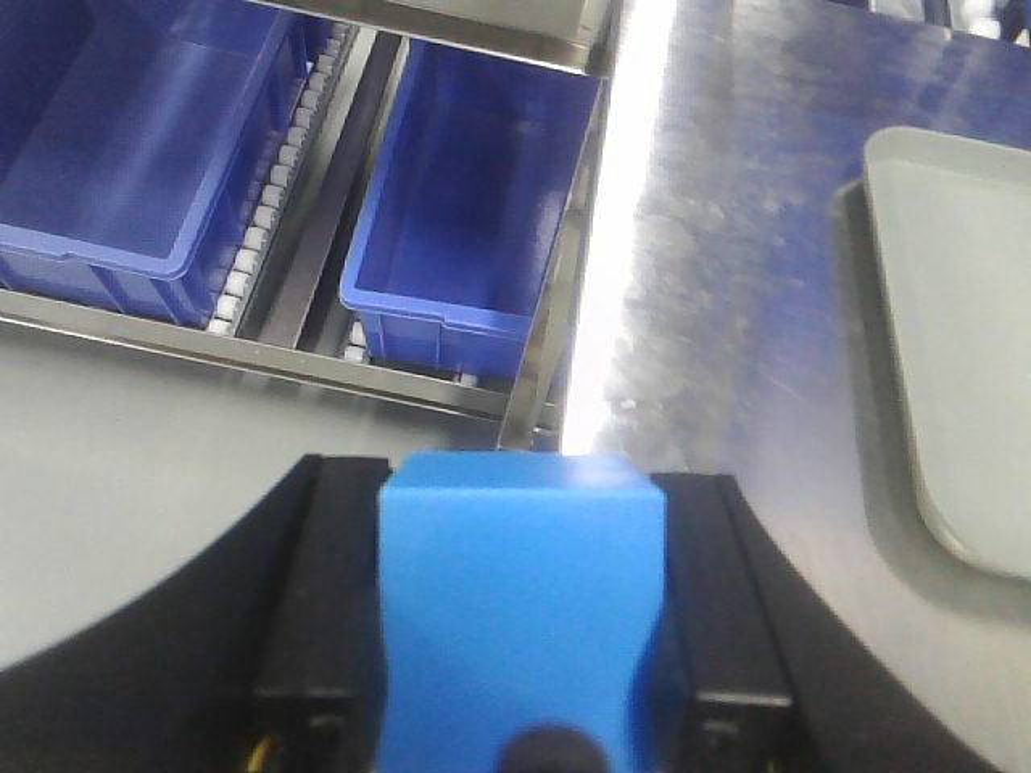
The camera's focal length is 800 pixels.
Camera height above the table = 0.27 m
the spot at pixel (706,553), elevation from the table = 0.18 m
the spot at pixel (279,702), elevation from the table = 0.19 m
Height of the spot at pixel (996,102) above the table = 0.00 m
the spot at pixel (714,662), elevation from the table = 0.19 m
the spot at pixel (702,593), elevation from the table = 0.19 m
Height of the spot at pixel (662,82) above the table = 0.00 m
